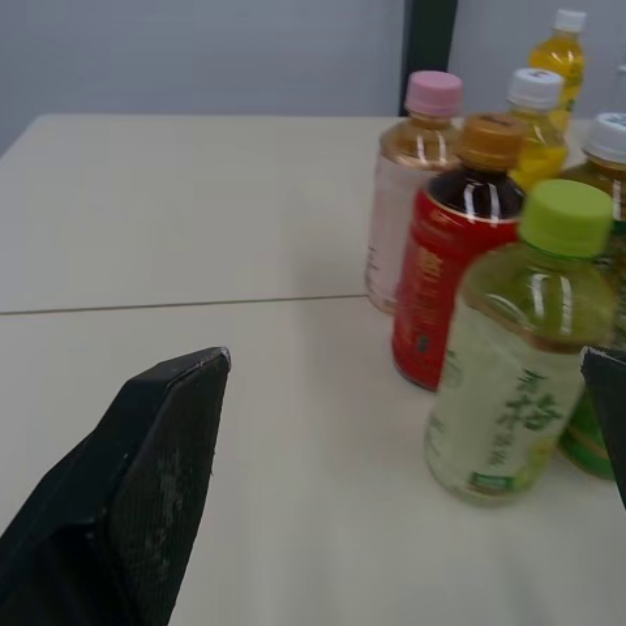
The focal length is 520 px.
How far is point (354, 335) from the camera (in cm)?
35.4
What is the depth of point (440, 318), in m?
0.269
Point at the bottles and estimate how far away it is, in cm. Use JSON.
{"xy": [517, 378], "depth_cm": 20.2}
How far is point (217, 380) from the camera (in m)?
0.096
